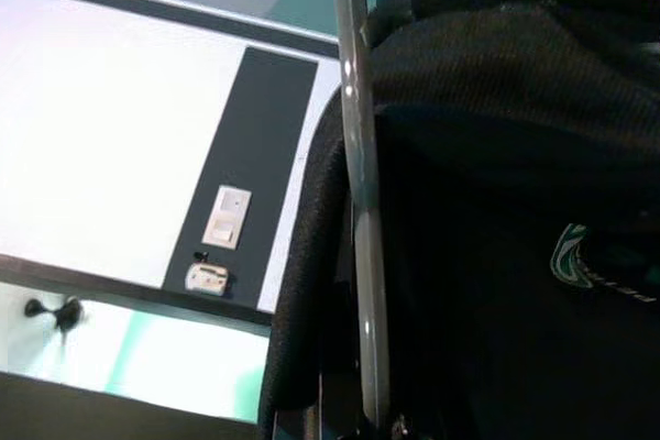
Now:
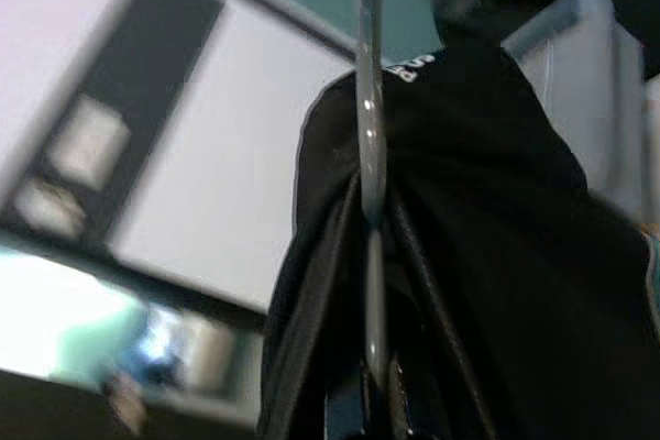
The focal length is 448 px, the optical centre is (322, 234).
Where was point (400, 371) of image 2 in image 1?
on the gripper
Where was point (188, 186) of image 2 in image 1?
hidden
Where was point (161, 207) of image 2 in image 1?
hidden
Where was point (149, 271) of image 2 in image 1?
hidden
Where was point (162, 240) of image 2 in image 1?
hidden
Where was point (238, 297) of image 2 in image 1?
hidden
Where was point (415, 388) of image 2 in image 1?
on the gripper
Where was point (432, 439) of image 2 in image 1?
on the gripper
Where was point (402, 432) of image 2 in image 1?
on the gripper
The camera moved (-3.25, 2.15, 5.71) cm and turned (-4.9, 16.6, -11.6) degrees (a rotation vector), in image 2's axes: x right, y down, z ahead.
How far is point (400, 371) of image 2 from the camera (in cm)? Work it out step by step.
In image 1: it moves with the camera, so can't triangulate
Depth ≈ 7.1 cm
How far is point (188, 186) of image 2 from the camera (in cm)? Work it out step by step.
In image 1: hidden, so can't triangulate
Depth ≈ 90.8 cm
